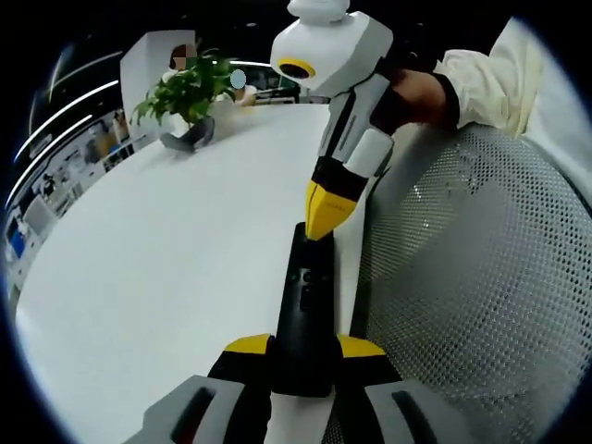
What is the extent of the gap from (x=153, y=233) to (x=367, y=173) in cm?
26.1

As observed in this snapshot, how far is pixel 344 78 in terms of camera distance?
9.5 centimetres

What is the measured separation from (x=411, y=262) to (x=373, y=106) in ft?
0.377

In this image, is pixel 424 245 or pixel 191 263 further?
pixel 191 263

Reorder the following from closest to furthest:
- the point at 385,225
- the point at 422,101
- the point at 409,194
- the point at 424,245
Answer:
the point at 422,101 < the point at 424,245 < the point at 409,194 < the point at 385,225

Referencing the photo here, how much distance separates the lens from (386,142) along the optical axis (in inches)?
3.68

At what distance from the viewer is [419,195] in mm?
154

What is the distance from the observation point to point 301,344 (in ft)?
0.324

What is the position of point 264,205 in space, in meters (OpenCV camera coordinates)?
(-0.052, -0.039, 0.235)

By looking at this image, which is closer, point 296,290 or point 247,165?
point 296,290

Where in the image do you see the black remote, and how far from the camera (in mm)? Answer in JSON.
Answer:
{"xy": [307, 305], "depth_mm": 126}

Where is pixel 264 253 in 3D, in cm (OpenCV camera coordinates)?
(-4.0, 1.5, 18.0)

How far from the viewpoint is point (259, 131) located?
524 millimetres

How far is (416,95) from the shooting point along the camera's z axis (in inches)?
3.54

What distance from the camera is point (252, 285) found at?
15.4cm

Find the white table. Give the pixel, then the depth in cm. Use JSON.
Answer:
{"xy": [166, 268], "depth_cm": 16.3}

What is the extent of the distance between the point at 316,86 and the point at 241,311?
7.23 inches

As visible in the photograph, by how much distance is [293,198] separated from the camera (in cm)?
24.5

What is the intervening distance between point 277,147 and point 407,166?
0.301 m
